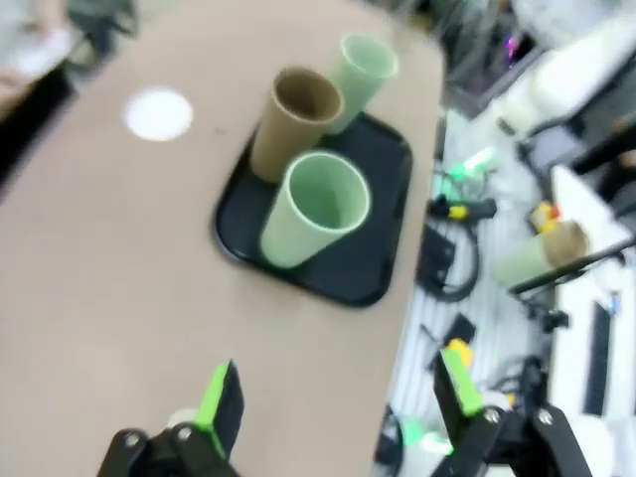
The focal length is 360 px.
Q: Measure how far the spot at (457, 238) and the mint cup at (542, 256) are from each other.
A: 20.5 cm
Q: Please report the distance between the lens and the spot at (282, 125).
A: 38.0 cm
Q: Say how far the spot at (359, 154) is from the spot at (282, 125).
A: 23.0 cm
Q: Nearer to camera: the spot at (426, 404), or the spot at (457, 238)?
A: The spot at (426, 404)
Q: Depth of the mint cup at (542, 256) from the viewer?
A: 65.9 cm
